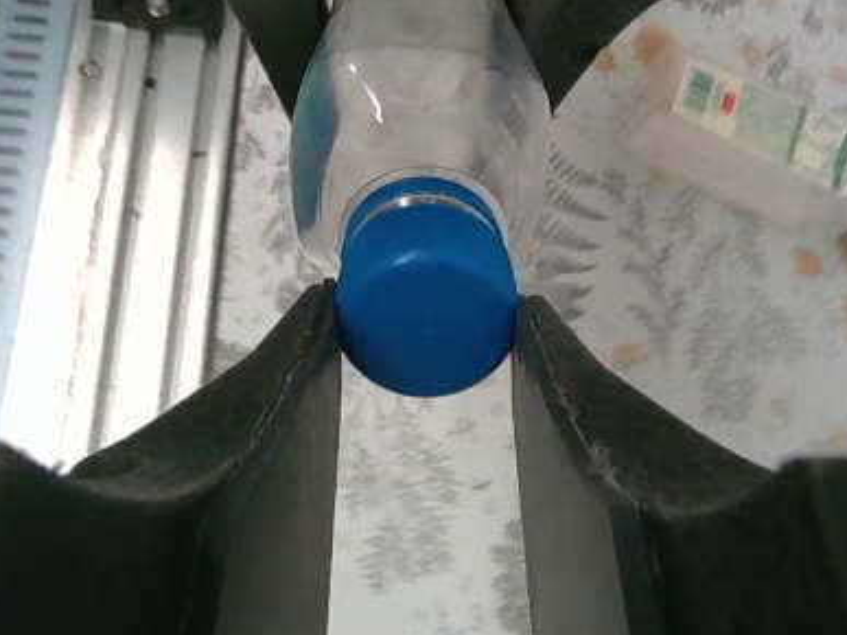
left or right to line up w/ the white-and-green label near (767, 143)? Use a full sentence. For alignment with the white-and-green label near (767, 143), the direction of travel is right.
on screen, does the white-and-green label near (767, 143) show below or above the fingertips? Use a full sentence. In the photo, the white-and-green label near (767, 143) is above the fingertips.
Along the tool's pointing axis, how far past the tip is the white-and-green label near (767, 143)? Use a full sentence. The white-and-green label near (767, 143) lies ahead of the gripper tips, along the gripper axis, by 24.1 centimeters.
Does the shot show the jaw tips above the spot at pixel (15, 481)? Yes.
